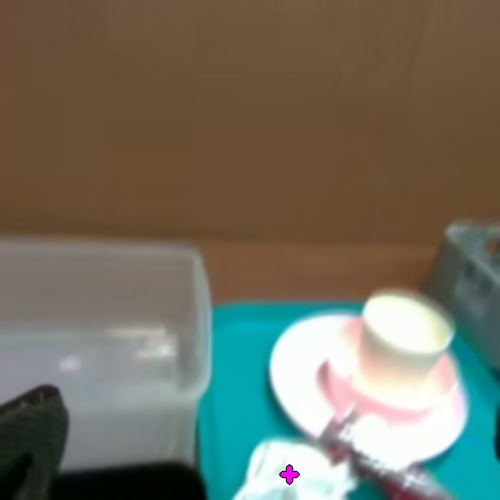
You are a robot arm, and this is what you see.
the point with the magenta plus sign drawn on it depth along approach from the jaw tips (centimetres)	12.7
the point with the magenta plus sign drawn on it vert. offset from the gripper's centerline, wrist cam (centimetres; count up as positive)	-18.6
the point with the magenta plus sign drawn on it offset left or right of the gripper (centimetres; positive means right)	+0.5
